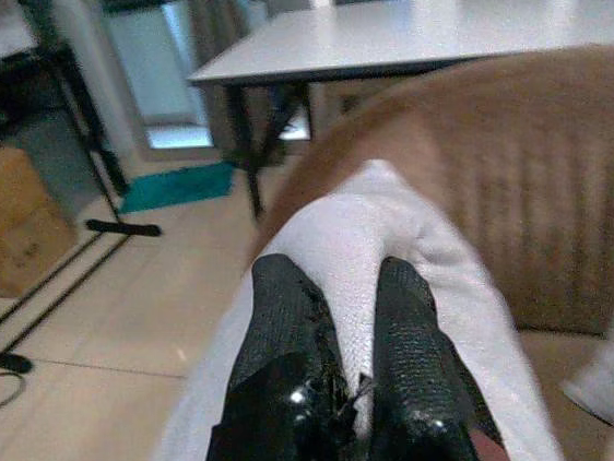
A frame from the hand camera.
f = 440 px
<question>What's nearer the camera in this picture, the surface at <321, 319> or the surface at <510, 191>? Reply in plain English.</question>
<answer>Of the surface at <321, 319> and the surface at <510, 191>, the lower depth value goes to the surface at <321, 319>.</answer>
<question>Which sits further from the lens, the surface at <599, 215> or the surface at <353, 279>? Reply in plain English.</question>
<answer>Comparing the surface at <599, 215> and the surface at <353, 279>, the more distant object is the surface at <599, 215>.</answer>
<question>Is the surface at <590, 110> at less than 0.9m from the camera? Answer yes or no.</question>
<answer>yes</answer>
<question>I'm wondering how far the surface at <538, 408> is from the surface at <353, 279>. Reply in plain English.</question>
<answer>The surface at <538, 408> lies at a distance from the surface at <353, 279> of about 0.056m.</answer>
